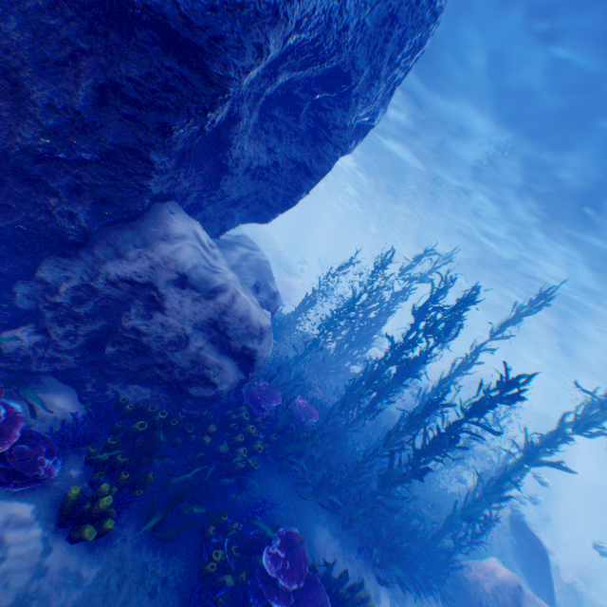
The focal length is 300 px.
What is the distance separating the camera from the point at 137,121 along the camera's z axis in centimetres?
364

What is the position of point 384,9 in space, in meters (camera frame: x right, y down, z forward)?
(1.35, -4.89, 5.05)

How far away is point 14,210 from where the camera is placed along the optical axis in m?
4.10

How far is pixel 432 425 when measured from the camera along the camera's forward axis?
15.4m

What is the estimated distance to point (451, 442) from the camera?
7113mm

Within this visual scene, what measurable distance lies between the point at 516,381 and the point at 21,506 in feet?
26.7

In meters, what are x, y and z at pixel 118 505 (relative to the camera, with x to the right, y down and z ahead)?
(-2.46, 2.69, 4.03)

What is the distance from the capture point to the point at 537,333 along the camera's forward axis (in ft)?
84.4

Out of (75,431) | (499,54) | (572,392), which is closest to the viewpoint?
(75,431)

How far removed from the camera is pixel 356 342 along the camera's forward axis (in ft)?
38.9

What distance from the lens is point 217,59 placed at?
134 inches

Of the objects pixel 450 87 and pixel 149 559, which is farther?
pixel 450 87

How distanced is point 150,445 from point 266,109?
20.7ft

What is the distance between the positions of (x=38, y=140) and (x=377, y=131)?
19412 millimetres

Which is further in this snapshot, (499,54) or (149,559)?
(499,54)

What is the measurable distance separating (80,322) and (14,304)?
119cm

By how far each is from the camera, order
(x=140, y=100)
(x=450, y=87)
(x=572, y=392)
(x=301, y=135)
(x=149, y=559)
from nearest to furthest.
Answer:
(x=140, y=100)
(x=149, y=559)
(x=301, y=135)
(x=450, y=87)
(x=572, y=392)

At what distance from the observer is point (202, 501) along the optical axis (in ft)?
17.7

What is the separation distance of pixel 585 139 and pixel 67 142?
13.3 m

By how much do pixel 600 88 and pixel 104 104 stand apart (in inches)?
458

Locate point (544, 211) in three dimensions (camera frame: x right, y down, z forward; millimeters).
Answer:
(10581, -4054, 13305)

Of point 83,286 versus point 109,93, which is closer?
point 109,93

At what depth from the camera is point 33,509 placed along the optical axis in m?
3.49
